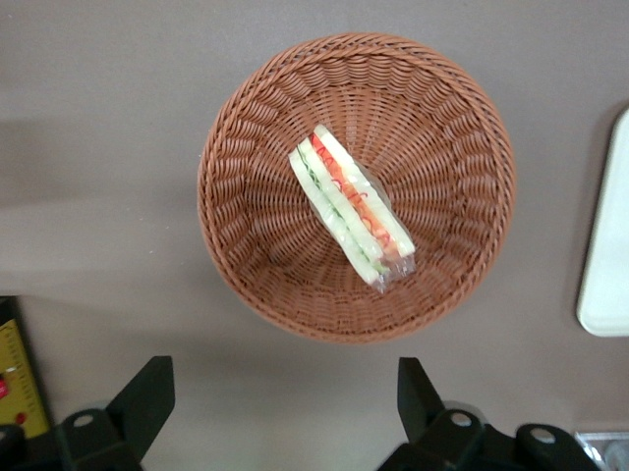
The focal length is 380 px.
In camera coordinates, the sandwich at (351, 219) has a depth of 12.1 inches.
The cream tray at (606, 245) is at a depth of 16.5 inches.
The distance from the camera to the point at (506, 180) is 13.4 inches.
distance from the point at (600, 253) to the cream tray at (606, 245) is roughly 0.4 inches
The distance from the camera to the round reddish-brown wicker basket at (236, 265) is 15.0 inches.
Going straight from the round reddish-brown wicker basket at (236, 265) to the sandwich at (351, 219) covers 5.4 inches.
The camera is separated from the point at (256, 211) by 15.7 inches.
